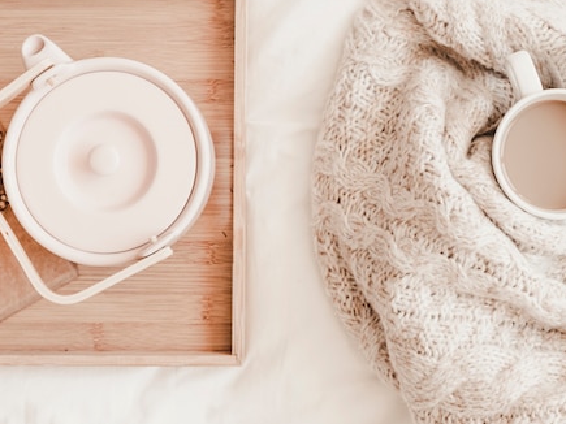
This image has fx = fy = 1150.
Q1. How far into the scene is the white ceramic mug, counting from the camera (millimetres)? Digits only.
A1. 764

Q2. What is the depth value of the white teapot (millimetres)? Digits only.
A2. 728

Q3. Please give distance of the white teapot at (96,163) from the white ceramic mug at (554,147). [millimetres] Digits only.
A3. 302

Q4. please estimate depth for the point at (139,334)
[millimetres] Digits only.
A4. 810

